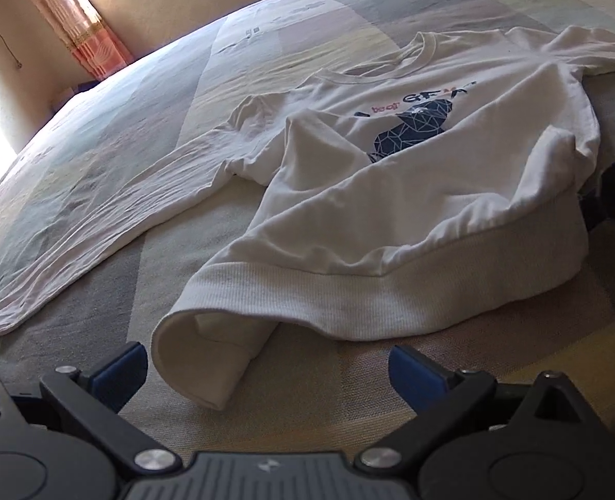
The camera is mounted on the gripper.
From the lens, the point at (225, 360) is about 22.7 centimetres away.
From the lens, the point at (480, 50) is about 41.0 centimetres away.
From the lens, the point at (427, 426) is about 7.1 centimetres away.
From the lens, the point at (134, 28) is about 210.8 centimetres away.
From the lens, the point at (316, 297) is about 23.7 centimetres away.
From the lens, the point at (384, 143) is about 32.6 centimetres away.
